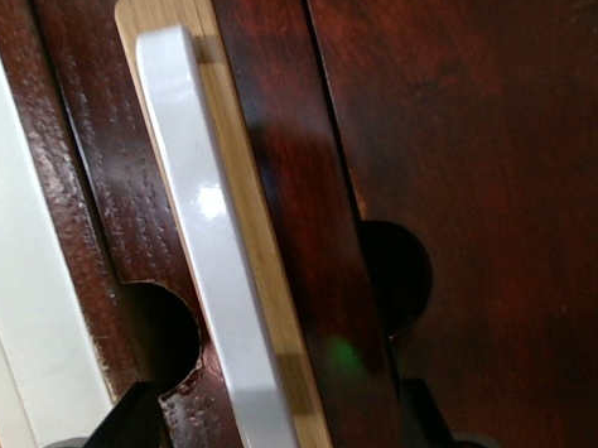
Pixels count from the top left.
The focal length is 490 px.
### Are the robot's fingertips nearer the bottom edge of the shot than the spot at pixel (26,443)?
No.

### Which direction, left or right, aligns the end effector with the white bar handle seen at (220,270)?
Left, I think.

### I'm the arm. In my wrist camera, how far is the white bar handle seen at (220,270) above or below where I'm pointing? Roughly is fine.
I'd say 43 millimetres up.

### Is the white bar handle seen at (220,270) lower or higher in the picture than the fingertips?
In the picture, the white bar handle seen at (220,270) appears higher than the fingertips.

